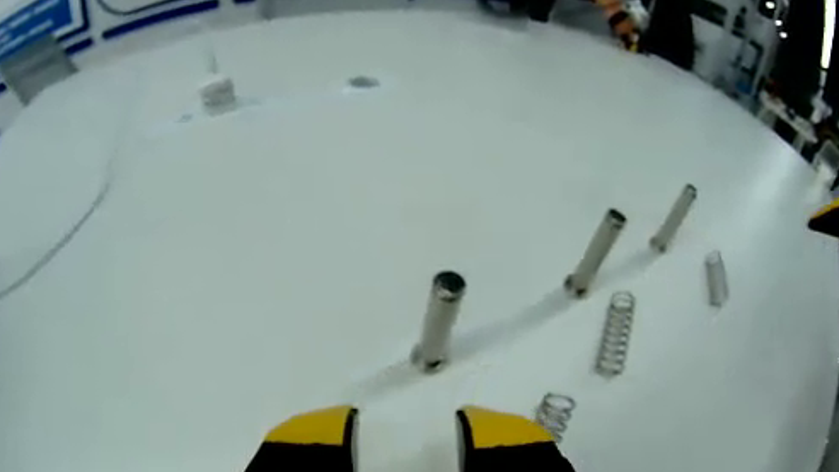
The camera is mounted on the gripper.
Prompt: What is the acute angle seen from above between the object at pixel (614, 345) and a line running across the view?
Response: 62 deg

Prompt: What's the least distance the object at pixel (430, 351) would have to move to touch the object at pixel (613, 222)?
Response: 8.8 cm

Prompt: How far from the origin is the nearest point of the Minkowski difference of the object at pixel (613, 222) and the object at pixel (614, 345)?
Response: 1.6 cm

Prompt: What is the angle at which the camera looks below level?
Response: 43 deg

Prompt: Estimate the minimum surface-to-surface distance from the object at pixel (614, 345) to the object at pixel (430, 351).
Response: 8.0 cm

